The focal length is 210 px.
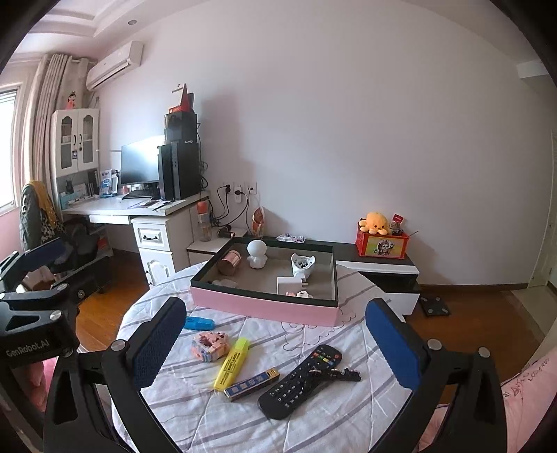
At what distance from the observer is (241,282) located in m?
0.48

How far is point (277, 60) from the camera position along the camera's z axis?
111.7 cm

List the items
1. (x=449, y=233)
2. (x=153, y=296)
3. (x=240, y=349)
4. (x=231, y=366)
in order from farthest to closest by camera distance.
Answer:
(x=449, y=233) > (x=153, y=296) > (x=240, y=349) > (x=231, y=366)

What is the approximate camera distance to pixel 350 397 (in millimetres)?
217

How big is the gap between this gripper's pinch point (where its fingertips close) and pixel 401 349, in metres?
0.08

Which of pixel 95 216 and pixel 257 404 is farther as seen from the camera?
pixel 95 216

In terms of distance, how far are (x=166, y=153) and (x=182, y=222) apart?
452mm

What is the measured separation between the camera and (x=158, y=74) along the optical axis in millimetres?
1256

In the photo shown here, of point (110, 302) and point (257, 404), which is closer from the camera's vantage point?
point (257, 404)

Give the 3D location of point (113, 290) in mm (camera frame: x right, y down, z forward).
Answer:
(-1407, 454, 1454)

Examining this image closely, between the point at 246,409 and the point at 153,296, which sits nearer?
the point at 246,409

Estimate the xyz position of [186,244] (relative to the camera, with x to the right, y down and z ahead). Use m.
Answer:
(-0.563, 0.036, 1.303)

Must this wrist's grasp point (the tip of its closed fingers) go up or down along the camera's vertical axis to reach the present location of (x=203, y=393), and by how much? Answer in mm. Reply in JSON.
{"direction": "down", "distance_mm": 173}

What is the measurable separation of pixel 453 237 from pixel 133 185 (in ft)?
9.18

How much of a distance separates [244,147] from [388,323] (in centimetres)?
148.9

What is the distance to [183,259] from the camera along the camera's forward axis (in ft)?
4.21

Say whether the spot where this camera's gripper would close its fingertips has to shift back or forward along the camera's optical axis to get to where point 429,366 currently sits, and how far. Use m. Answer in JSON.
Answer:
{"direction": "back", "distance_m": 0.079}

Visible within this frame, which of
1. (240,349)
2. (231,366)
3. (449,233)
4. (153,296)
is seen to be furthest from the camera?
(449,233)

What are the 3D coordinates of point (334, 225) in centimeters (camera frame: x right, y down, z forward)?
(42.4, -9.5, 146.4)

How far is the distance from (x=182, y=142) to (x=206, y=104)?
42.6cm

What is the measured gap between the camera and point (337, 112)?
119.2 cm

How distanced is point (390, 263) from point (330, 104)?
1095 mm

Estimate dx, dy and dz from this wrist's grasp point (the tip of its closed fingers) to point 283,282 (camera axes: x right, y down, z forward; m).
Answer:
(0.018, 0.049, 0.293)

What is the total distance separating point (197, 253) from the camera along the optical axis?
130.3cm

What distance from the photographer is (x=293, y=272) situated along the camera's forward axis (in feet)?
1.60

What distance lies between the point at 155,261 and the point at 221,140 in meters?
0.95

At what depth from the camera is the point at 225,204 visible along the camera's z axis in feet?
5.06
